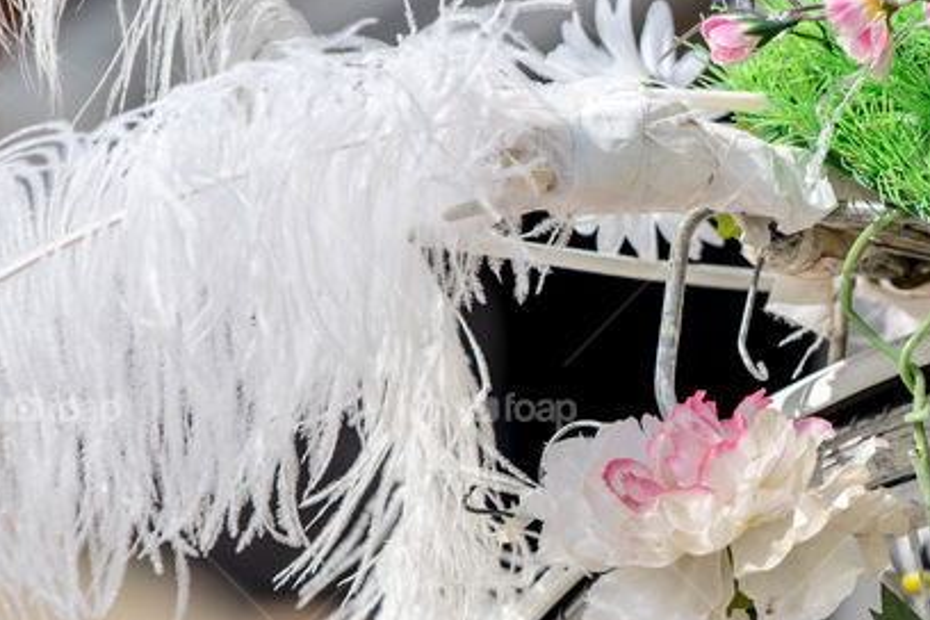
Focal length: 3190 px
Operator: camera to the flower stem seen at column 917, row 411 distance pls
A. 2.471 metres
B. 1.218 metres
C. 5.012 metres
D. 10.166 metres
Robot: B. 1.218 metres
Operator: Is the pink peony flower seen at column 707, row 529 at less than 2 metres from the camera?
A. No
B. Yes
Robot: B. Yes
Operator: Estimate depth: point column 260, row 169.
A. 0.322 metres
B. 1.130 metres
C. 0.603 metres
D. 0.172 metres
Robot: B. 1.130 metres
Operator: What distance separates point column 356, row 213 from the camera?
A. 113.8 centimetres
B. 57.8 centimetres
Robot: A. 113.8 centimetres
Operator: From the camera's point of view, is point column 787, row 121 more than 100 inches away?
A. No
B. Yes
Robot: A. No
